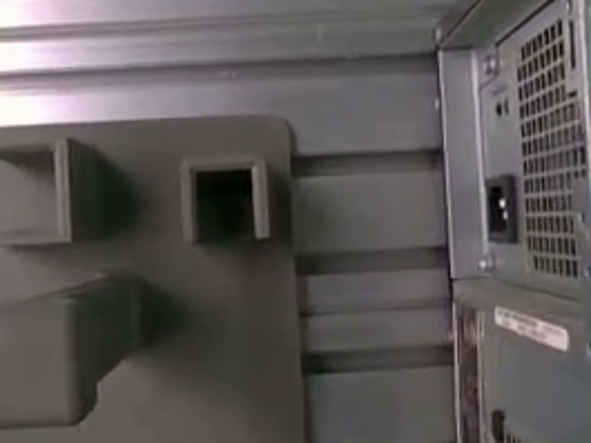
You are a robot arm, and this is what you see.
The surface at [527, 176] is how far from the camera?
Depth: 28.7 centimetres.
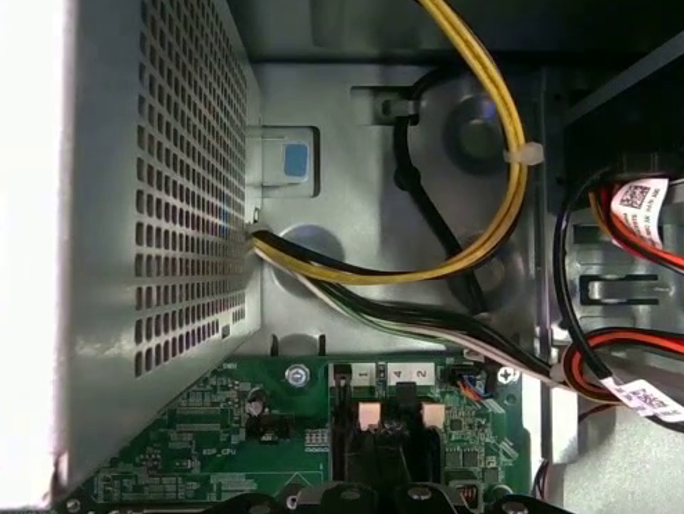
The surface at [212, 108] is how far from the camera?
Depth: 11.7 centimetres.
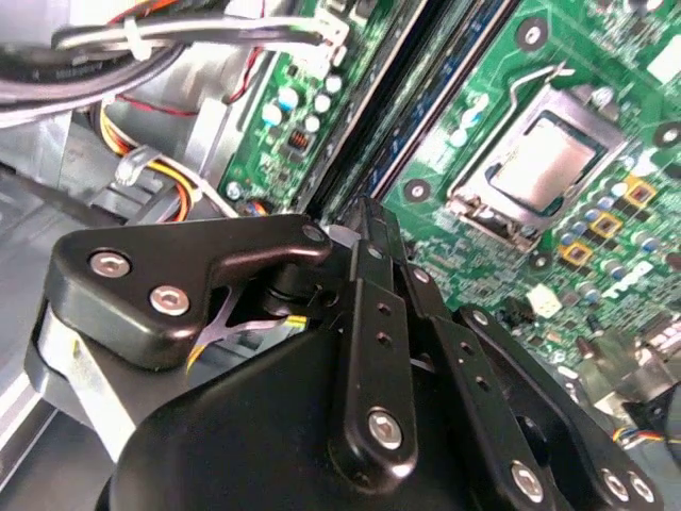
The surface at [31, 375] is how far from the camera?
Depth: 8.6 centimetres.
